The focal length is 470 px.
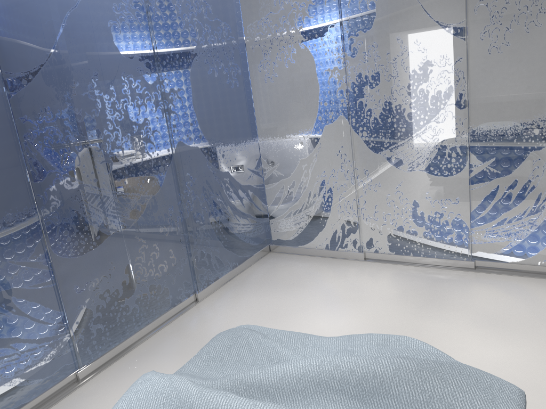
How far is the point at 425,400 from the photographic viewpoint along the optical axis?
1.50 meters

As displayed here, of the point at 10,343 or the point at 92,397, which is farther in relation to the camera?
the point at 92,397

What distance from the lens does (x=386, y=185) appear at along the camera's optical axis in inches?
145

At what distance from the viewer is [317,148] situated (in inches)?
153

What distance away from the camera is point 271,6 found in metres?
3.74

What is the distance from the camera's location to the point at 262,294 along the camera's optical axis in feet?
11.8

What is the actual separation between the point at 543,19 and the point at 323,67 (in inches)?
58.1

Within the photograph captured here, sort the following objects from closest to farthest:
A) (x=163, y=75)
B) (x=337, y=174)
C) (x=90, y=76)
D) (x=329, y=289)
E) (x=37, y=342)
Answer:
(x=37, y=342) → (x=90, y=76) → (x=163, y=75) → (x=329, y=289) → (x=337, y=174)

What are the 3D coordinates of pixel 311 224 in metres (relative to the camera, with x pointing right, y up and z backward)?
(0.33, -0.17, -4.13)

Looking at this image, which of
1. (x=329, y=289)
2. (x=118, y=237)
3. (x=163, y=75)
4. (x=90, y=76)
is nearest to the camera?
(x=90, y=76)

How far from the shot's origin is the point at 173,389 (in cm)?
163

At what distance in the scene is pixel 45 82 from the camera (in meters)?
2.52

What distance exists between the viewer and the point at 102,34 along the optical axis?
2822 mm

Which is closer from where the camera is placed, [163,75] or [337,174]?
[163,75]

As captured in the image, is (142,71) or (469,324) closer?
(469,324)

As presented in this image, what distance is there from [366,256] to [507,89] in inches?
65.0

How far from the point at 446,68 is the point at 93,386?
9.89 feet

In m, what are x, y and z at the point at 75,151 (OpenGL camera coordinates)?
(-1.12, 0.30, -2.70)

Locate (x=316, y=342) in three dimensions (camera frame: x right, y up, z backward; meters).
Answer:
(0.19, -0.59, -2.02)

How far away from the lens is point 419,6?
3205 mm

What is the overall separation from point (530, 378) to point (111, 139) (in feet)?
8.67

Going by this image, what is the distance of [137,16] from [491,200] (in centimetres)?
271

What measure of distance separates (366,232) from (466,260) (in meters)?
0.79
